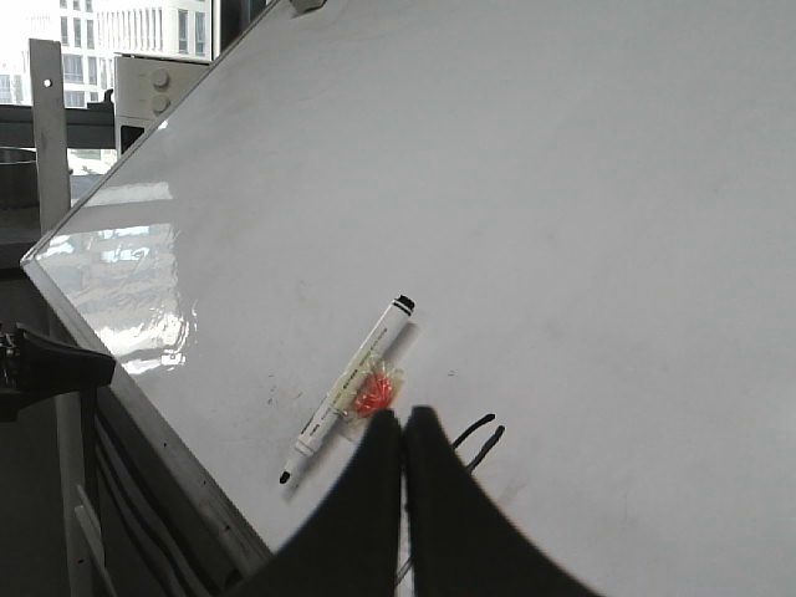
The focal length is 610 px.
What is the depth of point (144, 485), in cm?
58.2
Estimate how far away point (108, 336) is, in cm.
61.6
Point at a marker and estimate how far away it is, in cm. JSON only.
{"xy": [393, 320], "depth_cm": 42.0}
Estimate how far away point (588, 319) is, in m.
0.343
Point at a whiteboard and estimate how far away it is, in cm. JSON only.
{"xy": [565, 174], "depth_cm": 41.7}
